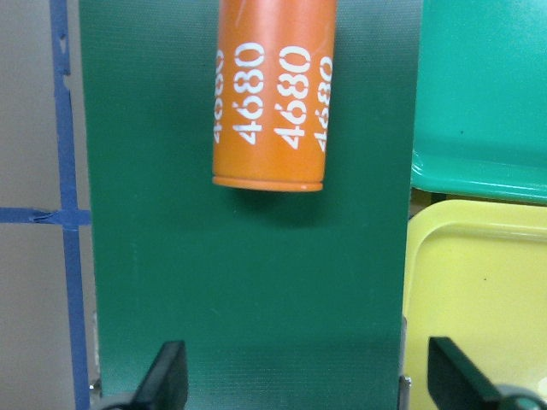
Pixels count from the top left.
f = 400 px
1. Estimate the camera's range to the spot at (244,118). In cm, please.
14.2 cm
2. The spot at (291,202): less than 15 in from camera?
yep
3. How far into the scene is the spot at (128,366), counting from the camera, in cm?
19.4 cm
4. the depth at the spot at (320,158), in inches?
6.1 in
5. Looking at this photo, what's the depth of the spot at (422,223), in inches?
9.1 in
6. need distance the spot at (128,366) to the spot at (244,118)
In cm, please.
13.5 cm
